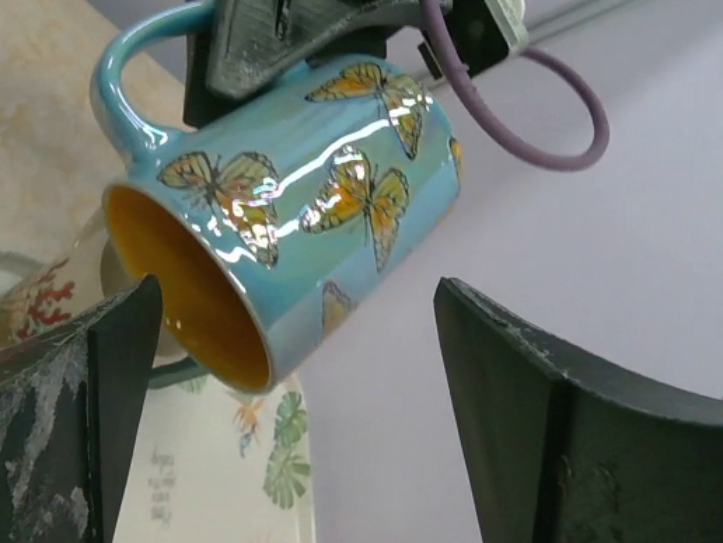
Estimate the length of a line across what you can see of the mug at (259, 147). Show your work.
Physical span ≈ 11.4 cm
Endpoints: (133, 277), (349, 56)
Span in pixels = √((349 − 133)² + (277 − 56)²) = 309 px
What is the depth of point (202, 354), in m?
0.191
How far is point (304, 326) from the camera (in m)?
0.163
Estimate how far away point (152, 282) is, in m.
0.141
